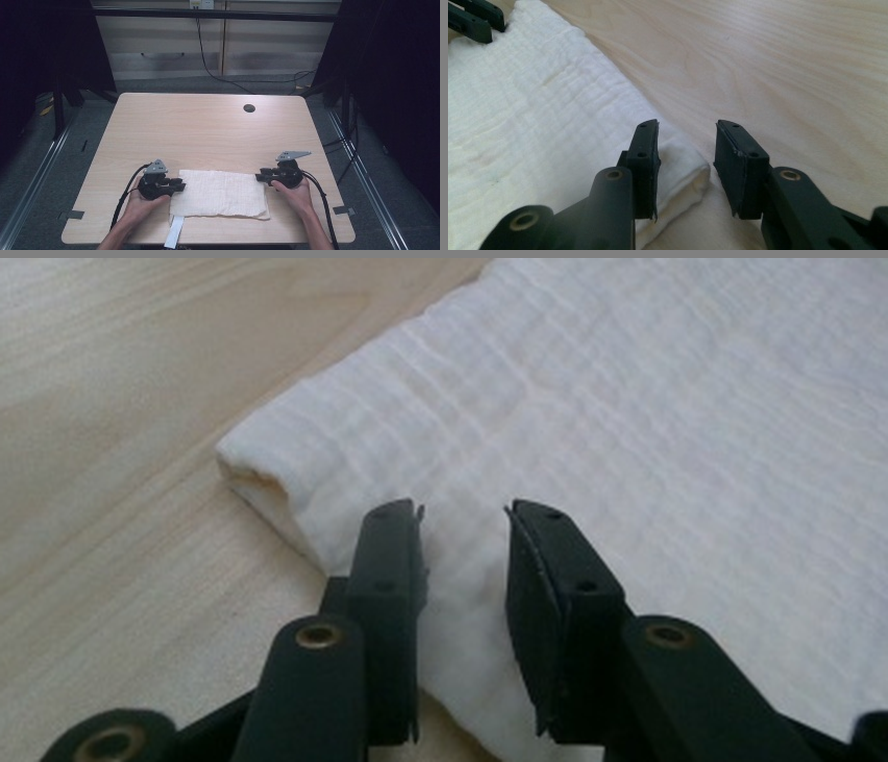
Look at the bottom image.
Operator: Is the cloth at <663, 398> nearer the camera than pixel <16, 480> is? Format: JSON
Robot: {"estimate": false}
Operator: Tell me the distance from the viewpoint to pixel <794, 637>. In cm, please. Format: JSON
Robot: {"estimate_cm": 10.8}
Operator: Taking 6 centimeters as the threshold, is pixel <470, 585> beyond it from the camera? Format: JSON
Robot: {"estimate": true}
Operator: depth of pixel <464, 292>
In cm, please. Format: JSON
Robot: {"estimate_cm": 15.6}
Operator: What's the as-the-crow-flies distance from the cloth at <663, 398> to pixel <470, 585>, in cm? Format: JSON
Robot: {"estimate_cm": 8.9}
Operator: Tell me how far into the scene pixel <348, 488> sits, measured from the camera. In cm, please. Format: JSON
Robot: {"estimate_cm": 9.9}
